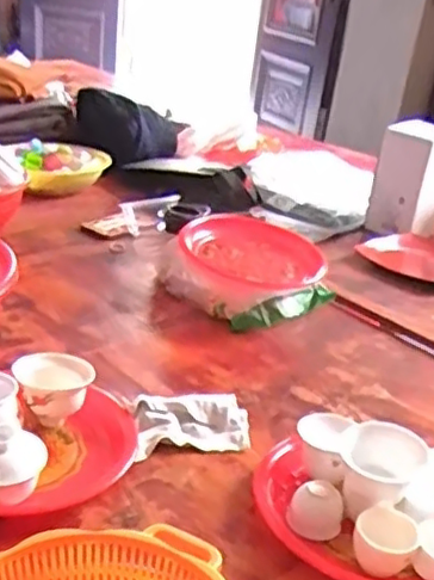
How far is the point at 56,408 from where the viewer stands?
2.617ft

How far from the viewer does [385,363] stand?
3.524 feet

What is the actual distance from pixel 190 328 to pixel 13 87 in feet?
3.05

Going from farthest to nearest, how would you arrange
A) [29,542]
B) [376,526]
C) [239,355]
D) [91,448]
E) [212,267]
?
[212,267], [239,355], [91,448], [376,526], [29,542]

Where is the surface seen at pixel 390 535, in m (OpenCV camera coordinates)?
(0.156, 0.219, 0.647)

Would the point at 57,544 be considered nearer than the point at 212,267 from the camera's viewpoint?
Yes

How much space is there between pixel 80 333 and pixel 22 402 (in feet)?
1.03

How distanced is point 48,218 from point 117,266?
0.698ft

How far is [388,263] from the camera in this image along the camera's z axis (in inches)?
59.14

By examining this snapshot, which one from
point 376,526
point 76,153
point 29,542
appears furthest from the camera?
point 76,153

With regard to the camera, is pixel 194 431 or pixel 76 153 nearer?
pixel 194 431

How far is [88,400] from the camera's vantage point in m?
0.85

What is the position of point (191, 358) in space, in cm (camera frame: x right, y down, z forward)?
(-3.6, 9.7, 104.1)

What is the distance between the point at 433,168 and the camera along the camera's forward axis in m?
1.51

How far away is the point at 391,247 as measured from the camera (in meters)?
1.48

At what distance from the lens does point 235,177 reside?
1563mm

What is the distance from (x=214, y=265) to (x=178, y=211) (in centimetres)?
21.8

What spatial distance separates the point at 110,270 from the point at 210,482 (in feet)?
2.07

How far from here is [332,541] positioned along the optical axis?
0.70 metres

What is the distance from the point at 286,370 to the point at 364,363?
119 millimetres

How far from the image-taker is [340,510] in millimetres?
705

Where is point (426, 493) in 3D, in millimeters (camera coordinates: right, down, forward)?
(208, 202, 726)
